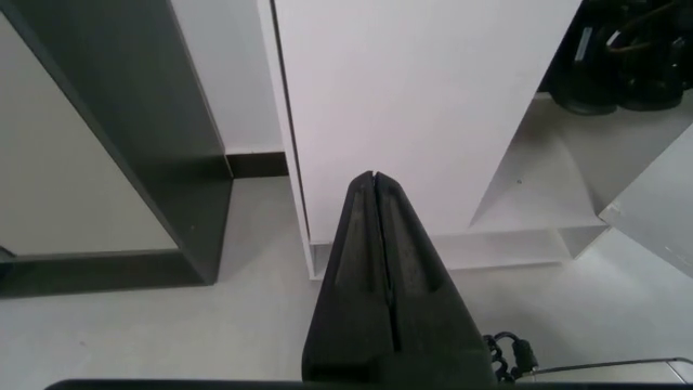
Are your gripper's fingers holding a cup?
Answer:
No, they aren't.
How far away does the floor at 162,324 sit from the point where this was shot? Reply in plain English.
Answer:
I'd estimate 23.1 in.
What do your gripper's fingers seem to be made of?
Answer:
They seem to be made of black plastic.
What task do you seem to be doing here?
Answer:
You seem to be working at an open white cabinet, perhaps opening or closing its door.
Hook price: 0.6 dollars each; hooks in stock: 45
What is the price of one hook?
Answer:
Each hook costs 0.6 dollars.
